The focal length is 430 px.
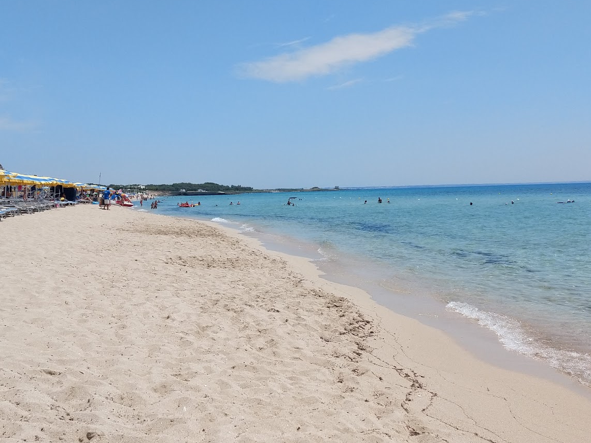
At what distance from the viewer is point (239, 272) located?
1074 cm

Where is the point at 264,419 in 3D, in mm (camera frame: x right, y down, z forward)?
(-264, 1731, 3844)

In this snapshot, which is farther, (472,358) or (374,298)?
(374,298)

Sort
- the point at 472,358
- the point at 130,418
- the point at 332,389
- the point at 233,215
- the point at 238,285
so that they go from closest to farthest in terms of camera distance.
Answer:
the point at 130,418
the point at 332,389
the point at 472,358
the point at 238,285
the point at 233,215

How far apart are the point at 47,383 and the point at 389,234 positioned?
816 inches

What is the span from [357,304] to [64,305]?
5170 millimetres

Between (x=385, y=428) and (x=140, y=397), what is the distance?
221 centimetres

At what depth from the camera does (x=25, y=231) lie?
14.6 m

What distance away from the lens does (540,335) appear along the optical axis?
731 centimetres

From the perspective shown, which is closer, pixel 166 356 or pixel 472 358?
pixel 166 356

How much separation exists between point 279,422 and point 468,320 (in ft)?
18.1

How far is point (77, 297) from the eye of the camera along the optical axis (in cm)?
676

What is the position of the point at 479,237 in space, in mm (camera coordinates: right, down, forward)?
(9413, 798, 21790)

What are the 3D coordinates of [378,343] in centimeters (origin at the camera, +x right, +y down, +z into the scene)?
(126, 184, 654)

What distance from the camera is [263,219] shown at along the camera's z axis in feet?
123

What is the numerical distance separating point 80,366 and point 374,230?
73.8 ft

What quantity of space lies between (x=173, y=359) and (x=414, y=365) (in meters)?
3.10

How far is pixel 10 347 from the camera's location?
4552mm

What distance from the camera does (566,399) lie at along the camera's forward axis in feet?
16.4

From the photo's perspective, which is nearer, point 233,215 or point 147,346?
point 147,346

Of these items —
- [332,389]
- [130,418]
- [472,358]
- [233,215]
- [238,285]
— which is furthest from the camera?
[233,215]

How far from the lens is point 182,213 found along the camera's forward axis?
45502 millimetres

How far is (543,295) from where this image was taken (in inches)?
391
